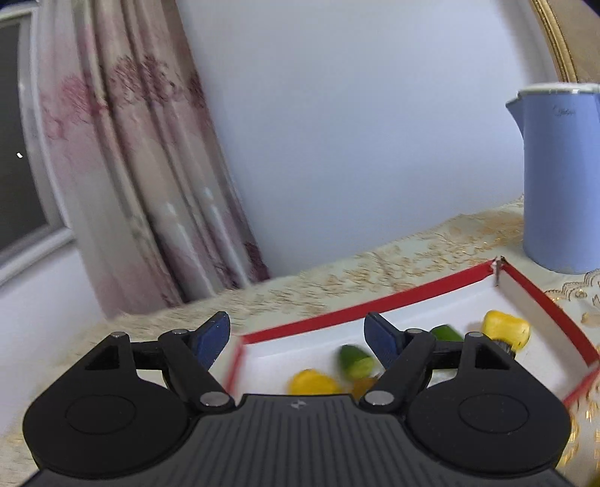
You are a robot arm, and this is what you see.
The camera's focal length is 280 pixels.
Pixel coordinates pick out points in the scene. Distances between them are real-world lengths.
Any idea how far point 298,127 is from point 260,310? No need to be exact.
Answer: roughly 30 inches
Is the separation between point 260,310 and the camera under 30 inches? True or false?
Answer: true
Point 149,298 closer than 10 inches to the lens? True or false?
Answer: false
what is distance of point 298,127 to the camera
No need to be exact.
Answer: roughly 38 inches
